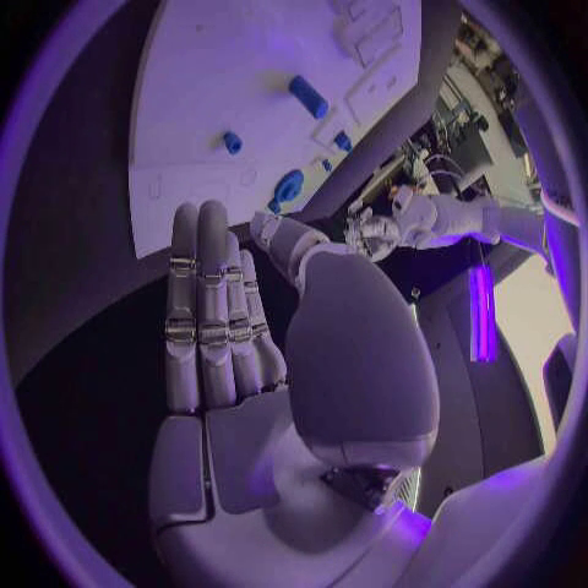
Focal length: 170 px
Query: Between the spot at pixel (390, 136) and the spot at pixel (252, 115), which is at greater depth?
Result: It's the spot at pixel (390, 136).
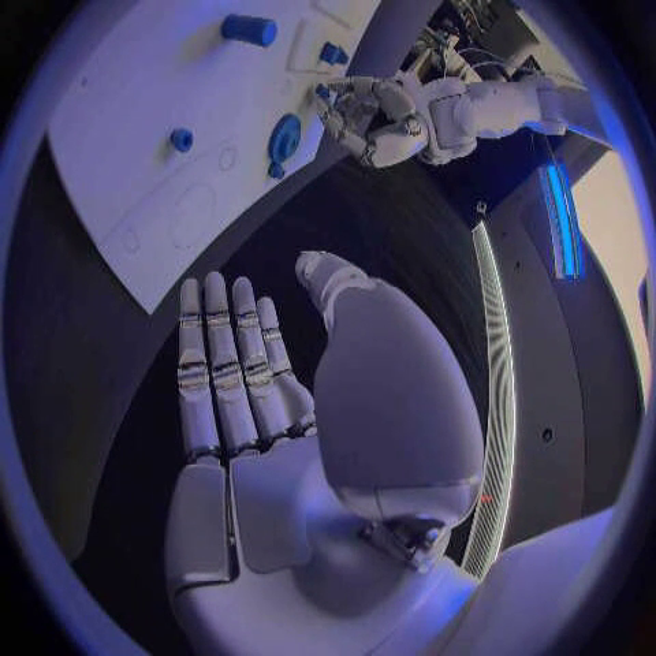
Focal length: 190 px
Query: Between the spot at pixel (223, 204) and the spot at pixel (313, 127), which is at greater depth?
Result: It's the spot at pixel (313, 127).
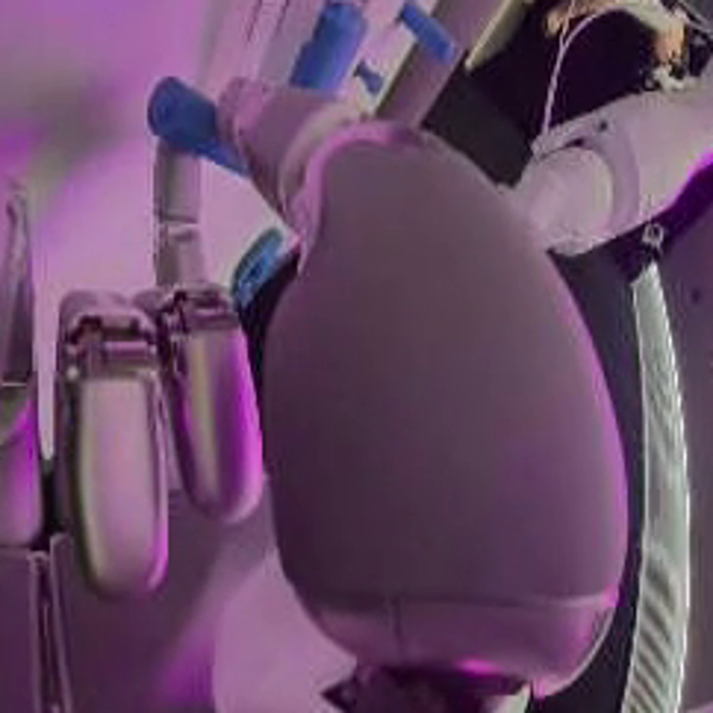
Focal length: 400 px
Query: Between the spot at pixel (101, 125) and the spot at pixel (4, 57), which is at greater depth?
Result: It's the spot at pixel (101, 125).
